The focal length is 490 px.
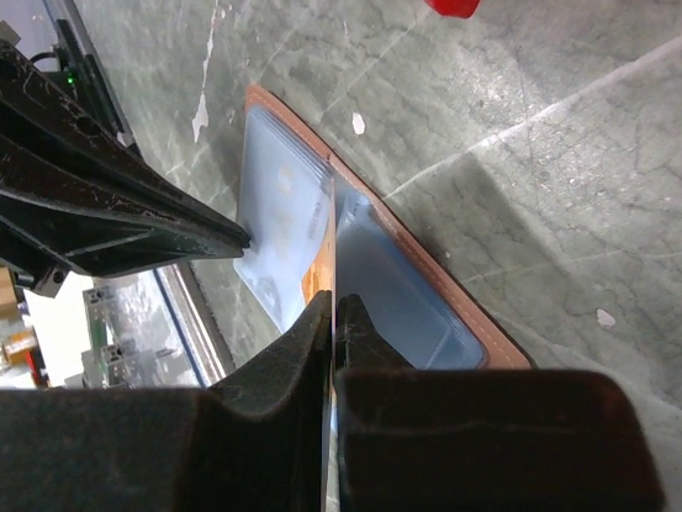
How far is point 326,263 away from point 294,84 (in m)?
0.073

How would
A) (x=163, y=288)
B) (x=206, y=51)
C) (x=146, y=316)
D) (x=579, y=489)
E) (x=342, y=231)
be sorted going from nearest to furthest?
(x=579, y=489) < (x=342, y=231) < (x=206, y=51) < (x=163, y=288) < (x=146, y=316)

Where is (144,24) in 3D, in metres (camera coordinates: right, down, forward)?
(-0.133, -0.157, 0.325)

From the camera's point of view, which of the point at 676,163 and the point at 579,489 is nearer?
the point at 579,489

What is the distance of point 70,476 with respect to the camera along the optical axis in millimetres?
31

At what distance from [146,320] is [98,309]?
392 millimetres

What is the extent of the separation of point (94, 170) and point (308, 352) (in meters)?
0.151

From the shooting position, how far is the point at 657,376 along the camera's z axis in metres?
0.102

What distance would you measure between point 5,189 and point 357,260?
0.431ft

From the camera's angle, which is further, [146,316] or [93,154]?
[146,316]

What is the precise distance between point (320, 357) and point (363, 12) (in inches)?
4.35

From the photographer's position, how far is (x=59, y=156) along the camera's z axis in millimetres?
196

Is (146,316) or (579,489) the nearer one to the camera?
(579,489)

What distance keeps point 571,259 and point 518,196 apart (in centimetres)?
2.0

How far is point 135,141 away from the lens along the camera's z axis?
0.441 meters

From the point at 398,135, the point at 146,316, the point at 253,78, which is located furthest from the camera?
the point at 146,316

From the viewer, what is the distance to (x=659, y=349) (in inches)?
3.94

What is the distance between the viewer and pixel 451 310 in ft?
0.468

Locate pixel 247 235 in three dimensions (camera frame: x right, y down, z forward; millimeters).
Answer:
(-43, -10, 227)

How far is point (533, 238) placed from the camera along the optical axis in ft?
0.390

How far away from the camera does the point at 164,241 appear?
8.91 inches

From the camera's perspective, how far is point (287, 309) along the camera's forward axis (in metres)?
0.218

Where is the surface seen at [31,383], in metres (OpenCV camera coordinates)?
(-1.640, 0.672, 2.625)
